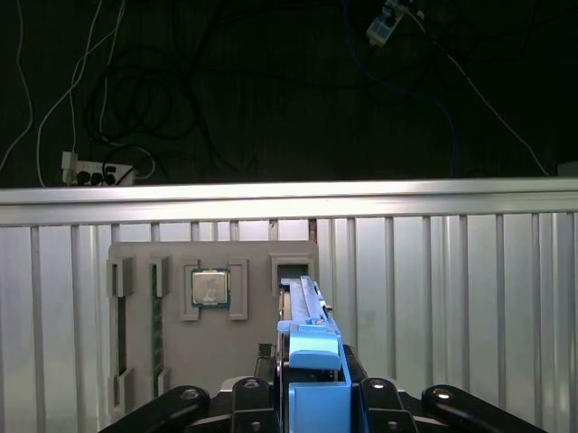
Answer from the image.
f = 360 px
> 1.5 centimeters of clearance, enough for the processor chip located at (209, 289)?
No.
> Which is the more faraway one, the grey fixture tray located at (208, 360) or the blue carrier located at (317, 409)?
The grey fixture tray lies farther out.
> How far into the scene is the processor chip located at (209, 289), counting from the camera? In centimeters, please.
Around 34.2 centimeters.
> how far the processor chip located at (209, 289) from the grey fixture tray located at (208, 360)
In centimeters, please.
The distance is about 7.4 centimeters.
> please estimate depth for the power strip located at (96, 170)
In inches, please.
Maybe 45.7 inches.
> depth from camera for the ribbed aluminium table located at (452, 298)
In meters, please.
I'd say 0.376 meters.
